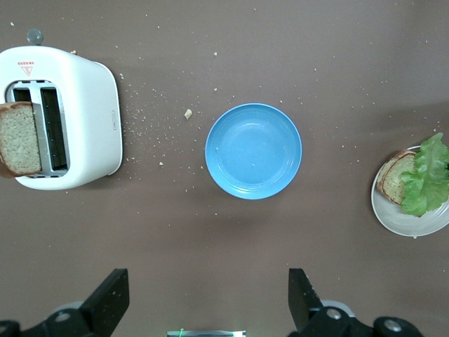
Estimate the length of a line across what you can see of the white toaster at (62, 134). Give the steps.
Real size ~ 21.4 cm
Edges: (54, 49), (67, 188)
Size in the image = sqrt((67 - 54)**2 + (188 - 49)**2) = 140 px
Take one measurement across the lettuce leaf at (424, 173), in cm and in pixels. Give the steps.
Real size ~ 15.0 cm
Edges: (424, 141), (424, 213)
Size in the image = 213 - 141 = 72 px
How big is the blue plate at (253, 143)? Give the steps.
Real size ~ 19.7 cm
Edges: (253, 103), (253, 199)
Size in the image = 199 - 103 = 96 px
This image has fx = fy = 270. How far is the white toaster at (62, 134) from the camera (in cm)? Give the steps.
Distance from the camera = focal length * real size / size in the image = 270 * 21.4 / 140 = 41.3 cm
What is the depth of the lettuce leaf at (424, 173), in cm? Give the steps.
Distance from the camera = focal length * real size / size in the image = 270 * 15.0 / 72 = 56.2 cm
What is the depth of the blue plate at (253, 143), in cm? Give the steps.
Distance from the camera = focal length * real size / size in the image = 270 * 19.7 / 96 = 55.4 cm
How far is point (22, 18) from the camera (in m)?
0.540
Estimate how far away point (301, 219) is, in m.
0.607
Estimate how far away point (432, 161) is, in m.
0.543
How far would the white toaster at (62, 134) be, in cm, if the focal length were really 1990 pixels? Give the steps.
Distance from the camera = focal length * real size / size in the image = 1990 * 21.4 / 140 = 304.2 cm
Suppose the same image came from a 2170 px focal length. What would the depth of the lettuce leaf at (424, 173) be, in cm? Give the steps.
Distance from the camera = focal length * real size / size in the image = 2170 * 15.0 / 72 = 452.1 cm
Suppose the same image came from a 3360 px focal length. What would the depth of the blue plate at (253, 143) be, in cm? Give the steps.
Distance from the camera = focal length * real size / size in the image = 3360 * 19.7 / 96 = 689.5 cm
